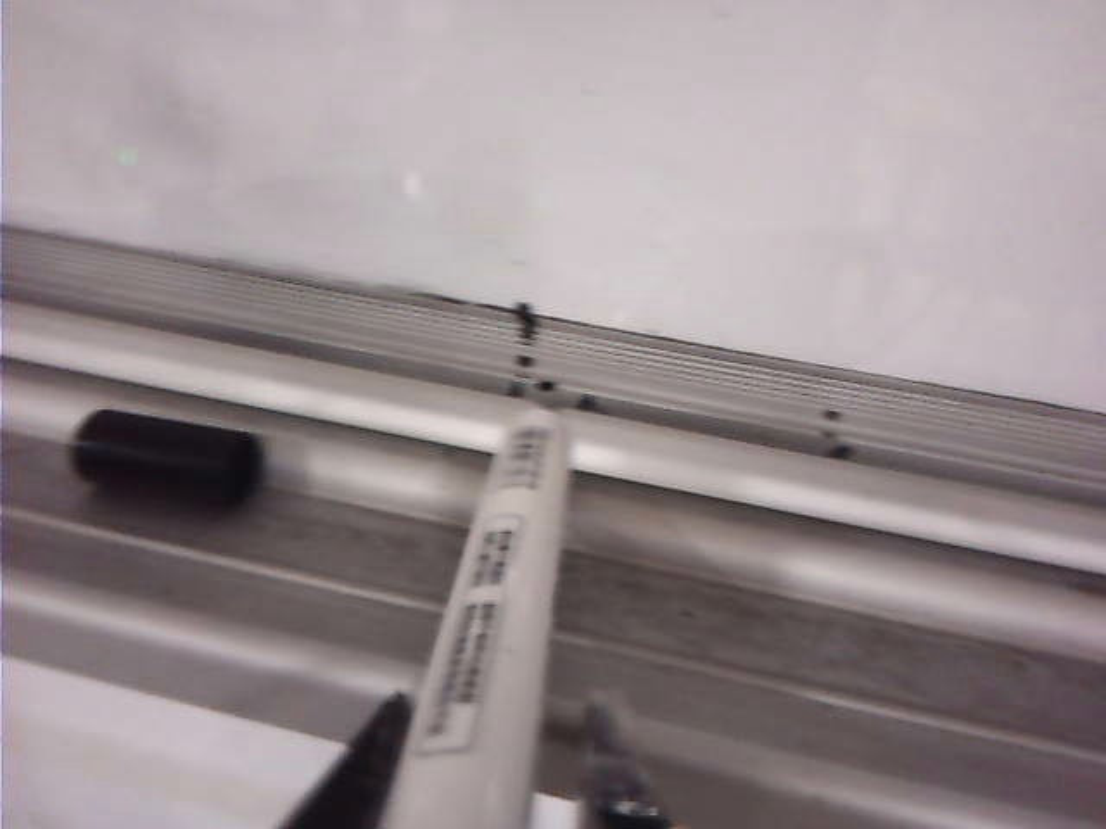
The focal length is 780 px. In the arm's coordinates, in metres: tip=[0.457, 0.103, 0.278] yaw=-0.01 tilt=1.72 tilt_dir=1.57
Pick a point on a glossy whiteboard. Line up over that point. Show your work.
Glossy whiteboard: at (847, 182)
Going straight down, the gripper lands at: (489, 717)
Error right in the image ≈ 0.055 m
Error up in the image ≈ 0.069 m
Image right, in the arm's axes = (cos(yaw), sin(yaw)) = (cos(-0.01), sin(-0.01)) = (1.000, -0.010)
Image up, in the arm's axes = (-sin(yaw), cos(yaw)) = (0.010, 1.000)
Move = error right * image right + error up * image up = 0.055 * (1.000, -0.010) + 0.069 * (0.010, 1.000) = (0.056, 0.068) m
New position = tip + move = (0.457, 0.103) + (0.056, 0.068) = (0.513, 0.171) m
Length of the move = sqrt(0.056^2 + 0.068^2) = 0.088 m
Lined up before moving (within 0.02 m)? 0.088 >= 0.02, so no
